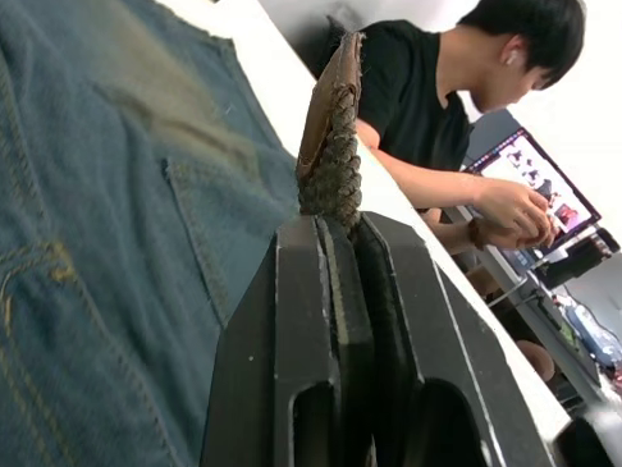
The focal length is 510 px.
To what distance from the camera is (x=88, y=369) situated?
0.172 metres

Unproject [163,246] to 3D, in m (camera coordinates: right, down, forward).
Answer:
(-0.072, 0.006, 0.247)

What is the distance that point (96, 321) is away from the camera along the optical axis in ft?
0.615

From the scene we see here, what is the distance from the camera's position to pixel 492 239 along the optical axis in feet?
3.023

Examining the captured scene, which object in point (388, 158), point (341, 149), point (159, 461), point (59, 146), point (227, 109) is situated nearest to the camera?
point (341, 149)

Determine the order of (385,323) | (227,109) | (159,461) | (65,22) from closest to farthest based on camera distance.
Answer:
(385,323) → (159,461) → (65,22) → (227,109)

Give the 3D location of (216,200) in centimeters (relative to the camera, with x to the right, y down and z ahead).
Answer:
(-5.8, -2.0, 30.8)

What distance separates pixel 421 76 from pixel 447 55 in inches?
2.74

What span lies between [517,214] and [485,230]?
6.4 centimetres

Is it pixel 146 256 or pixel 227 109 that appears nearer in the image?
pixel 146 256

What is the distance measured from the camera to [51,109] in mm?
236

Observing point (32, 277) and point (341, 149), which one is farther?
point (32, 277)

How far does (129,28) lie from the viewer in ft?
1.240

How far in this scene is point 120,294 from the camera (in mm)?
207

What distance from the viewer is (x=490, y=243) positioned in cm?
92.3

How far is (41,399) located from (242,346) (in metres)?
0.125

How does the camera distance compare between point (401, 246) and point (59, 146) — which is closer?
point (401, 246)

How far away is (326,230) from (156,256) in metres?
0.171

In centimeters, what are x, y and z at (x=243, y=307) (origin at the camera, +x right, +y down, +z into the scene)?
(-0.9, 1.0, 6.7)

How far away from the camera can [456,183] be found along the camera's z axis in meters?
0.873

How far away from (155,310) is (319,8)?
772 mm

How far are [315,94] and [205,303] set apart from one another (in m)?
0.152

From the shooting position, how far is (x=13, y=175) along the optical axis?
0.659ft
